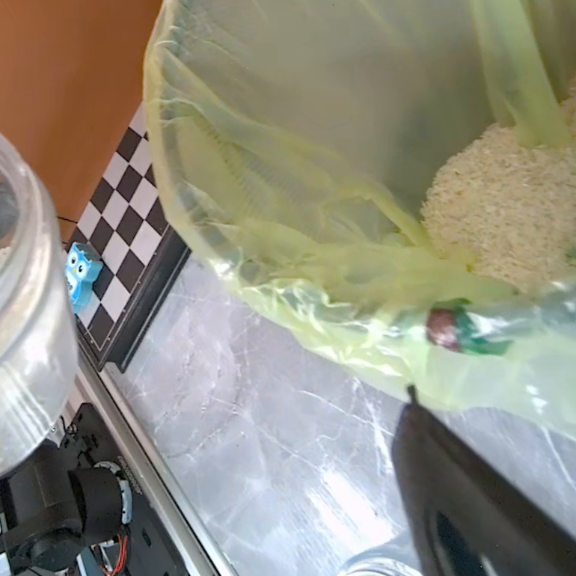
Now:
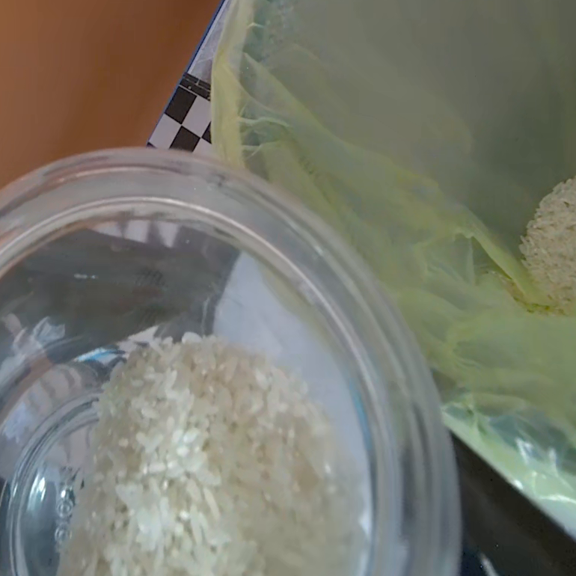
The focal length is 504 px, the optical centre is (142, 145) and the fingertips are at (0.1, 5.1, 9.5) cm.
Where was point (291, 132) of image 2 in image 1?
[198, 109]
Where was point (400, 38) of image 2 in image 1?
[300, 37]
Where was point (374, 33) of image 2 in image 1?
[277, 32]
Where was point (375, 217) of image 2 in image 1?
[275, 178]
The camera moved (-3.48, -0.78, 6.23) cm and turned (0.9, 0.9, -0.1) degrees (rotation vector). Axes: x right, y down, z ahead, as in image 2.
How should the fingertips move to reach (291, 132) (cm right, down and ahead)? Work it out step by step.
Same point in image 1: (198, 109)
Lens distortion: small
With the camera's turn undone = (198, 109) rotated by (-0.9, -0.9, 0.1) degrees = (190, 117)
Parallax in x = 190 - 291 = -101 px
Pixels from centre = 190 - 142 = 48 px
Depth = (focal length * move right - pixels from centre * move ahead) / parallax = (504 * (-3.48) - 48 * 6.23) / (-101) = (-1753.92 - 299.04) / (-101) = -2052.96 / (-101) = 20.3 cm
Right of the camera = (x - centre x) * depth / focal length = (291 - 142) * 20.3 / 504 = 6.0 cm
Down from the camera = (y - centre y) * depth / focal length = (132 - 145) * 20.3 / 504 = -0.5 cm
Offset = (right, down, depth) - fingertips = (6.0, -0.5, 20.3) - (0.1, 5.1, 9.5) = (5.9, -5.6, 10.8) cm
Is that point where the fingertips would close? no
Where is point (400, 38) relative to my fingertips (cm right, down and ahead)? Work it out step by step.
Same point in image 1: (300, 37)
Lens distortion: small
With the camera's turn undone = (300, 37) rotated by (-0.9, -0.9, 0.1) degrees = (291, 46)
Parallax in x = 291 - 400 = -109 px
Pixels from centre = 291 - 142 = 149 px
Depth = (focal length * move right - pixels from centre * move ahead) / parallax = (504 * (-3.48) - 149 * 6.23) / (-109) = (-1753.92 - 928.27) / (-109) = -2682.19 / (-109) = 24.6 cm
Right of the camera ~ 12.6 cm
Down from the camera ~ -4.9 cm
Offset = (right, down, depth) - fingertips = (12.6, -4.9, 24.6) - (0.1, 5.1, 9.5) = (12.5, -10.0, 15.1) cm
Is that point where the fingertips would close? no
